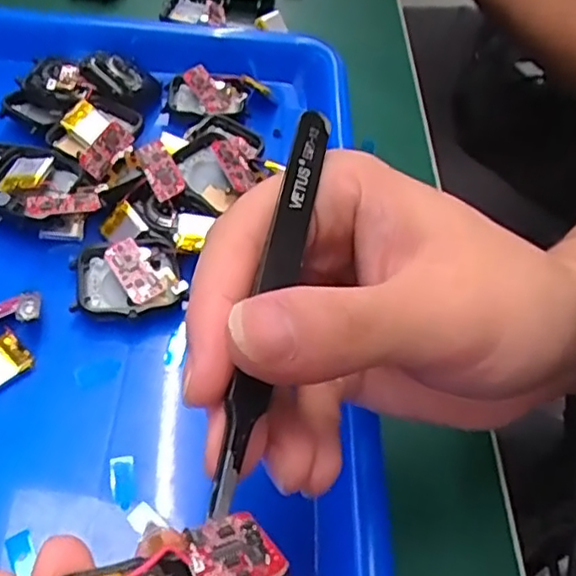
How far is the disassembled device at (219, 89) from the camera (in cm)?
36.5
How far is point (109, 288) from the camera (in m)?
0.271
